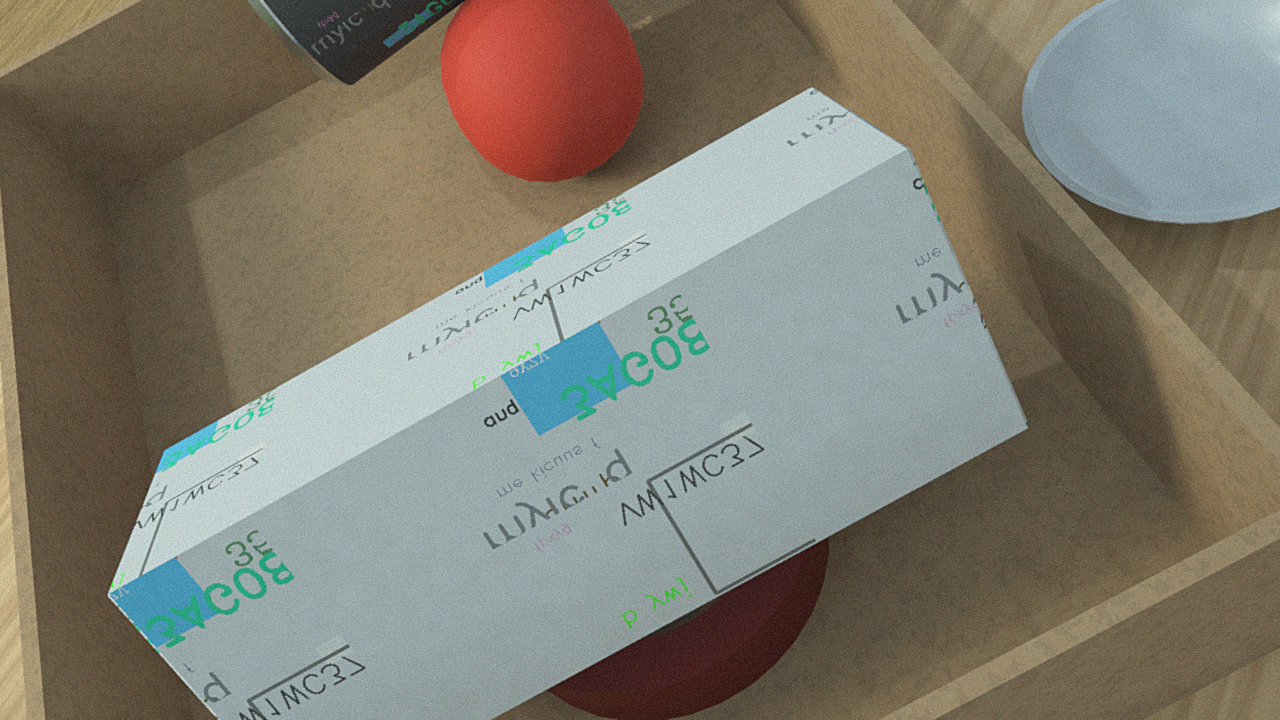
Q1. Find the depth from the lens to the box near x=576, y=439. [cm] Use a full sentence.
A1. The box near x=576, y=439 appears at a camera distance of 28 centimetres.

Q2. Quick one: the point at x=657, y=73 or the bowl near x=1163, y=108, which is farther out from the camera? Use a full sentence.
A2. Between the bowl near x=1163, y=108 and the point at x=657, y=73, the one lying at greater depth is the point at x=657, y=73.

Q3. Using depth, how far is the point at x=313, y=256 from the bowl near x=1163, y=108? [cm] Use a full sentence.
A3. Between the point at x=313, y=256 and the bowl near x=1163, y=108, the distance is 31 centimetres.

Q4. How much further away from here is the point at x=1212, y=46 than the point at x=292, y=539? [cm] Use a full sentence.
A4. Behind the point at x=292, y=539, at a greater camera distance, sits the point at x=1212, y=46, by 14 centimetres.

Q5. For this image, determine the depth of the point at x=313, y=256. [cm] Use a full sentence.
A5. Seen from the camera, the point at x=313, y=256 lies at a depth of 50 centimetres.

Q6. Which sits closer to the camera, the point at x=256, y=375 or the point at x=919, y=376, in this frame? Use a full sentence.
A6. When the point at x=256, y=375 and the point at x=919, y=376 are compared by distance to the camera, the closer is the point at x=919, y=376.

